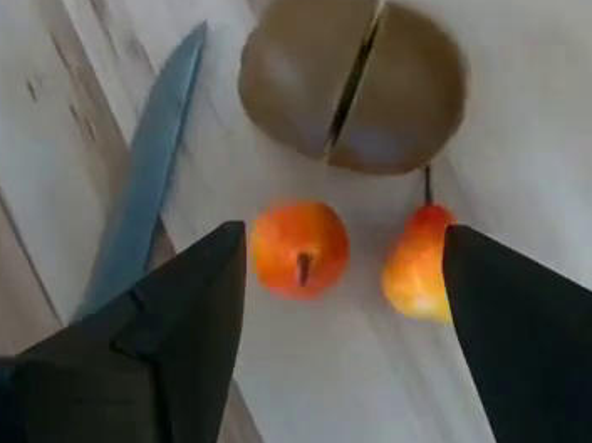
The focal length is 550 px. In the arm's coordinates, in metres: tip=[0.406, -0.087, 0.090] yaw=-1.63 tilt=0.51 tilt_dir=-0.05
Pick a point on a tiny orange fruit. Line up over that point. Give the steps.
Tiny orange fruit: pixel (299, 237)
Going straight down, the gripper lands at: (337, 258)
Offset right in the image ≈ -0.011 m
Offset up in the image ≈ 0.006 m
Image right, in the arm's axes = (cos(yaw), sin(yaw)) = (cos(-1.63), sin(-1.63)) = (-0.059, -0.998)
Image up, in the arm's axes = (-sin(yaw), cos(yaw)) = (0.998, -0.059)
Move = offset right × image right + offset up × image up = -0.011 × (-0.059, -0.998) + 0.006 × (0.998, -0.059) = (0.007, 0.011) m
Goal = tip + move = (0.406, -0.087) + (0.007, 0.011) = (0.413, -0.076) m
Distance to move = √(0.007² + 0.011²) = 0.013 m
Lined up already (within 0.02 m)? 0.013 < 0.02, so yes
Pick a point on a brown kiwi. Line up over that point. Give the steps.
Brown kiwi: pixel (351, 81)
Going straight down, the gripper lands at: (337, 258)
Offset right in the image ≈ 0.002 m
Offset up in the image ≈ 0.045 m
Image right, in the arm's axes = (cos(yaw), sin(yaw)) = (cos(-1.63), sin(-1.63)) = (-0.059, -0.998)
Image up, in the arm's axes = (-sin(yaw), cos(yaw)) = (0.998, -0.059)
Move = offset right × image right + offset up × image up = 0.002 × (-0.059, -0.998) + 0.045 × (0.998, -0.059) = (0.045, -0.005) m
Goal = tip + move = (0.406, -0.087) + (0.045, -0.005) = (0.451, -0.092) m
Distance to move = √(0.045² + (-0.005)²) = 0.045 m
Lined up already (within 0.02 m)? 0.045 ≥ 0.02, so no
